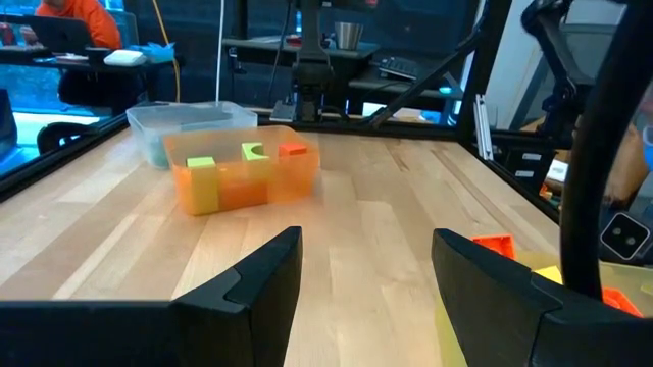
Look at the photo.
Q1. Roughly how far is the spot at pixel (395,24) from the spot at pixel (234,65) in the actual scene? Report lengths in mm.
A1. 2644

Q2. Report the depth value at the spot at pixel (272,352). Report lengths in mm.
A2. 74

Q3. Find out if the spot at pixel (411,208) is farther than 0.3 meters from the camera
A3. Yep

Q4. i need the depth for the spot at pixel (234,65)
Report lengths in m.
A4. 1.141

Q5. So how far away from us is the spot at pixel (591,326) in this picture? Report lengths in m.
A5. 0.049

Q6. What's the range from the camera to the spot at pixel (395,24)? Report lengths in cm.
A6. 328.1

